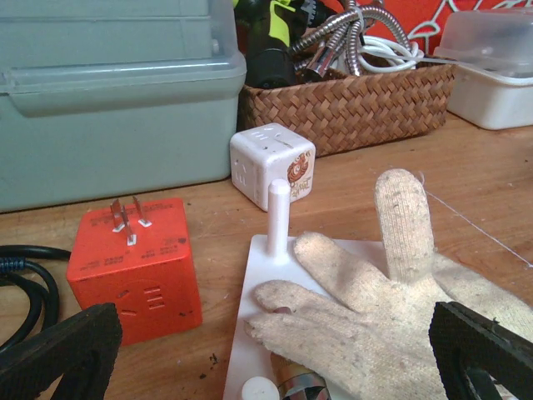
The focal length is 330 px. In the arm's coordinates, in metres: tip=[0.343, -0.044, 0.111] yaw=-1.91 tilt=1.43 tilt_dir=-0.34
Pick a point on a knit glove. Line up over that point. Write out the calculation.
Knit glove: pixel (375, 317)
Where the gripper would land: below the picture
Gap right in the picture ≈ 0.058 m
Gap up in the picture ≈ 0.059 m
Picture right, in the arm's axes = (cos(yaw), sin(yaw)) = (cos(-1.91), sin(-1.91)) = (-0.333, -0.943)
Picture up, in the arm's axes = (-sin(yaw), cos(yaw)) = (0.943, -0.333)
Move = gap right × picture right + gap up × picture up = 0.058 × (-0.333, -0.943) + 0.059 × (0.943, -0.333) = (0.036, -0.074) m
Target = tip + move = (0.343, -0.044) + (0.036, -0.074) = (0.379, -0.118) m
Distance to move = √(0.036² + (-0.074)²) = 0.082 m
Already lined up (within 0.02 m)? 0.082 ≥ 0.02, so no
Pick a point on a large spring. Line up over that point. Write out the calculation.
Large spring: pixel (296, 387)
Where the gripper would land: below the picture
Gap right in the picture ≈ 0.009 m
Gap up in the picture ≈ 0.008 m
Picture right, in the arm's axes = (cos(yaw), sin(yaw)) = (cos(-1.91), sin(-1.91)) = (-0.333, -0.943)
Picture up, in the arm's axes = (-sin(yaw), cos(yaw)) = (0.943, -0.333)
Move = gap right × picture right + gap up × picture up = 0.009 × (-0.333, -0.943) + 0.008 × (0.943, -0.333) = (0.005, -0.011) m
Target = tip + move = (0.343, -0.044) + (0.005, -0.011) = (0.348, -0.055) m
Distance to move = √(0.005² + (-0.011)²) = 0.012 m
Already lined up (within 0.02 m)? 0.012 < 0.02, so yes
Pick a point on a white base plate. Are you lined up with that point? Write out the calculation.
White base plate: pixel (240, 360)
Where the gripper would land: below the picture
Gap right in the picture ≈ -0.018 m
Gap up in the picture ≈ 0.034 m
Picture right, in the arm's axes = (cos(yaw), sin(yaw)) = (cos(-1.91), sin(-1.91)) = (-0.333, -0.943)
Picture up, in the arm's axes = (-sin(yaw), cos(yaw)) = (0.943, -0.333)
Move = gap right × picture right + gap up × picture up = -0.018 × (-0.333, -0.943) + 0.034 × (0.943, -0.333) = (0.038, 0.006) m
Target = tip + move = (0.343, -0.044) + (0.038, 0.006) = (0.381, -0.038) m
Distance to move = √(0.038² + 0.006²) = 0.038 m
Lined up (within 0.02 m)? 0.038 ≥ 0.02, so no
